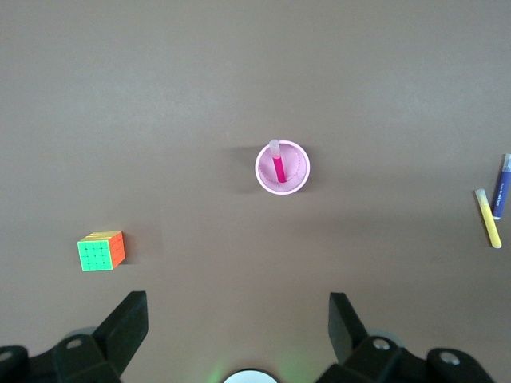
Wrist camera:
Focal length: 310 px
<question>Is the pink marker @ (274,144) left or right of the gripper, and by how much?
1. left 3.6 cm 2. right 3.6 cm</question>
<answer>2. right 3.6 cm</answer>
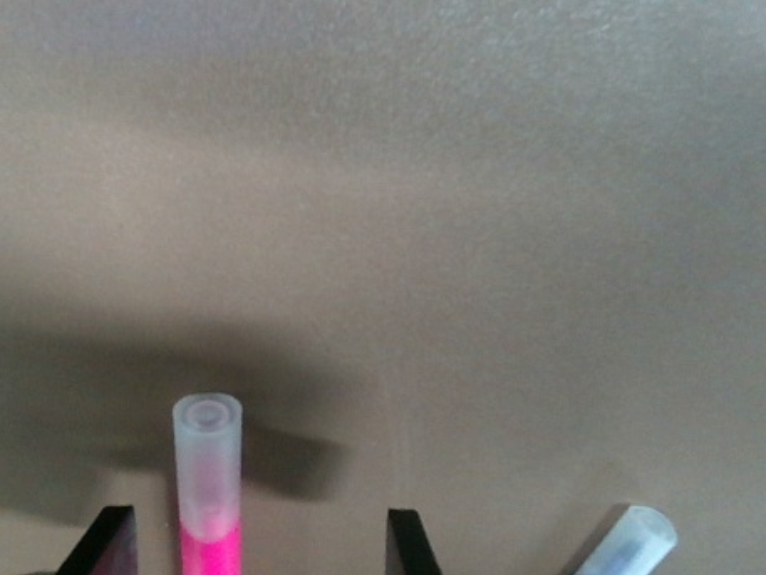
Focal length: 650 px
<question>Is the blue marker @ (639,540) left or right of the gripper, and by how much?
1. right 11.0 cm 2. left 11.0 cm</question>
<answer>1. right 11.0 cm</answer>
